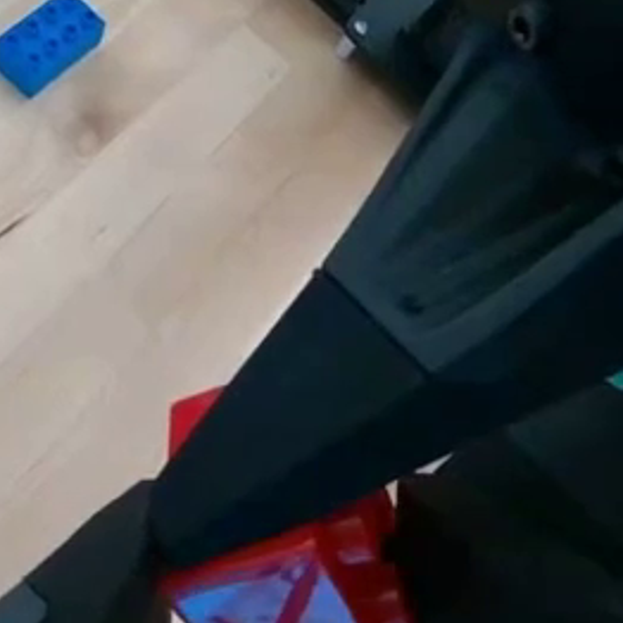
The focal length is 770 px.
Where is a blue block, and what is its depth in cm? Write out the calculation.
Position in the image: (43, 46)
Edges: (27, 17), (67, 67)
Apparent size = √((67 − 27)² + (67 − 17)²) = 64 px
True size ≈ 3.5 cm
Depth = focal length × true size / apparent size = 770 × 3.5 / 64 = 42.1 cm
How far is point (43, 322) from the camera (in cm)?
42.7
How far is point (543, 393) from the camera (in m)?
0.077
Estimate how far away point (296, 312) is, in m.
0.088
